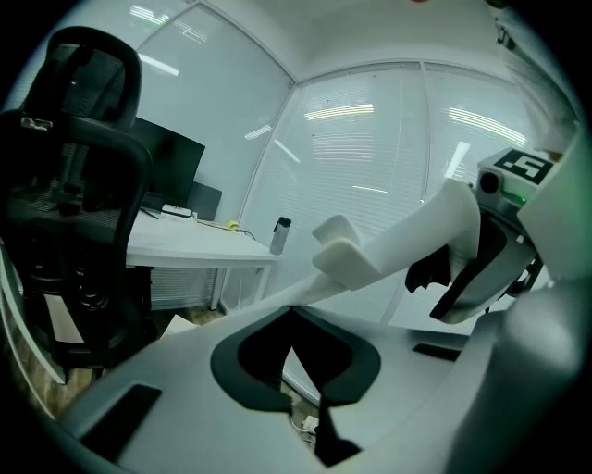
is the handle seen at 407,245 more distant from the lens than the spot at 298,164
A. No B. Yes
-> A.
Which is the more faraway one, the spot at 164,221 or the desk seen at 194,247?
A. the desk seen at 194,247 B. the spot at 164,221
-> B.
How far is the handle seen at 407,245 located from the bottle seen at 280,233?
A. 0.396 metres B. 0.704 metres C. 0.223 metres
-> B.
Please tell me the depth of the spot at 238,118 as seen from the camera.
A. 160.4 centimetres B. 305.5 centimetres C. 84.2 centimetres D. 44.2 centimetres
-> C.
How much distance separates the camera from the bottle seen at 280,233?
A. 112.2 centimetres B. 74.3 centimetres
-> B.
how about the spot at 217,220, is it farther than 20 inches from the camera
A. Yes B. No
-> A.
